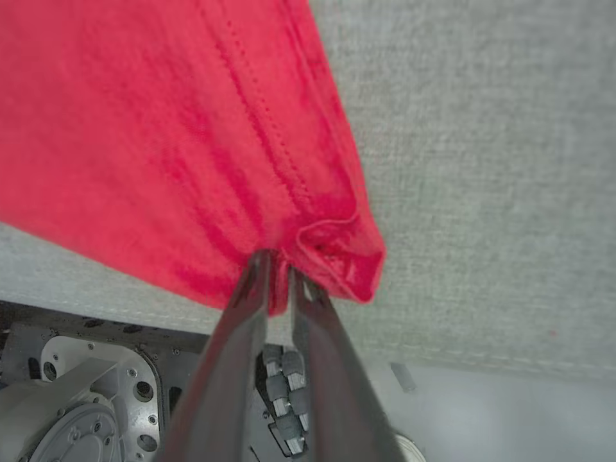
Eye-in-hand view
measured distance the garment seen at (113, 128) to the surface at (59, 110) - 20 millimeters
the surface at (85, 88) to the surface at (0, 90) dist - 33 millimeters
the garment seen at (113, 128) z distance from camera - 88 millimeters
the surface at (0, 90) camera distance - 87 millimeters
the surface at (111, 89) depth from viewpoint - 84 millimeters
